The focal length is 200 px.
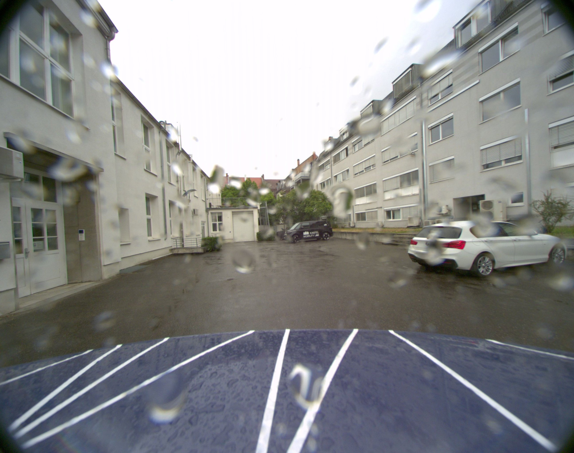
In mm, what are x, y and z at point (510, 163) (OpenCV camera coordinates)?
(15459, -4573, 14040)

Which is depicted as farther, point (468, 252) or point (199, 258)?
point (199, 258)

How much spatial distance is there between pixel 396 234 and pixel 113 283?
14.6 m

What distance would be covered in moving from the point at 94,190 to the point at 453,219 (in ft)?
65.5

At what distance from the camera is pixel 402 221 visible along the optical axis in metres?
19.2

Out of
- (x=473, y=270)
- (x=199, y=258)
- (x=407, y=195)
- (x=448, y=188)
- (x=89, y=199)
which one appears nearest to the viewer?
(x=473, y=270)

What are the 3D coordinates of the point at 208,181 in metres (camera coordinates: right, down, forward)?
(-9.78, -5.74, 24.61)

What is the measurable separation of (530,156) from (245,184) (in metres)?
48.7

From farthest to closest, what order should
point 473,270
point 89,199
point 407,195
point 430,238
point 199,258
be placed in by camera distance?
point 407,195 → point 199,258 → point 89,199 → point 430,238 → point 473,270

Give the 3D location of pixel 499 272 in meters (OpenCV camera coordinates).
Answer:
(5.37, 1.12, 5.13)

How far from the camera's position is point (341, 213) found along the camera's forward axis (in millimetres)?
29842

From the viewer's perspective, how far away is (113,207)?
22.9ft

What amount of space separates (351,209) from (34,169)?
88.0 ft

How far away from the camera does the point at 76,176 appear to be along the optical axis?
5.70 metres

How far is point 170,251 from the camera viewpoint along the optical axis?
1235 centimetres

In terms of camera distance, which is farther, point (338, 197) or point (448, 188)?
point (338, 197)

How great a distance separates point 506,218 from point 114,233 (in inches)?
762

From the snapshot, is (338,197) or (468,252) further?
(338,197)

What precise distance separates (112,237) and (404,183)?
846 inches

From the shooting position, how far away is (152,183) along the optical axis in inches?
431

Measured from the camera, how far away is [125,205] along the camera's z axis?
28.0ft

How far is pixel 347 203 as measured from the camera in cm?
2825

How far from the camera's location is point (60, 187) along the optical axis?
5.90m
